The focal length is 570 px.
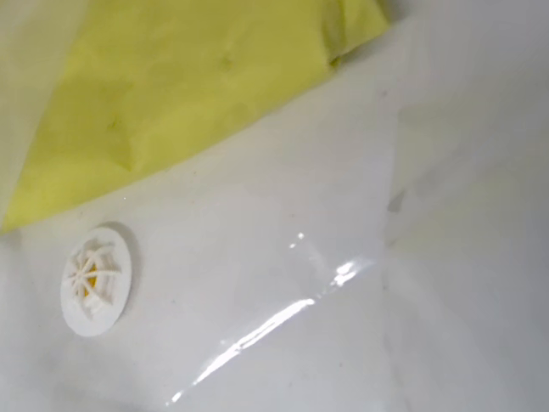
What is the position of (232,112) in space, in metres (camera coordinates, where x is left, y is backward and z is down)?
(0.021, -0.268, -0.040)

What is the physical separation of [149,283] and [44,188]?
9.5 cm

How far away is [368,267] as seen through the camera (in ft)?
0.761

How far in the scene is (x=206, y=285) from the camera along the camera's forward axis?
267mm

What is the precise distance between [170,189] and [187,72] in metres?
0.055

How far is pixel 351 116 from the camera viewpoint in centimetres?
24.4

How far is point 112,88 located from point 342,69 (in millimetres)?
127

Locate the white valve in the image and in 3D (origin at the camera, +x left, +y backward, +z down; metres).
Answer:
(98, 283), at (0.096, -0.305, 0.040)

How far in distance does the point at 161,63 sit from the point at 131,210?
2.93 inches

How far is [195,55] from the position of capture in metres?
0.275

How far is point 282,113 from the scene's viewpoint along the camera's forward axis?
0.857ft

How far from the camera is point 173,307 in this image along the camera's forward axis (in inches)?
10.84

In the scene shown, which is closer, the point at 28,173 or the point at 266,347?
the point at 266,347

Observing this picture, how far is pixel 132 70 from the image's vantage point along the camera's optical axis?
299 millimetres

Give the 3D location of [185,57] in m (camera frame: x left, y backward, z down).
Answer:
(0.044, -0.279, -0.069)

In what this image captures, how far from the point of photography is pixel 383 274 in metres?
0.229
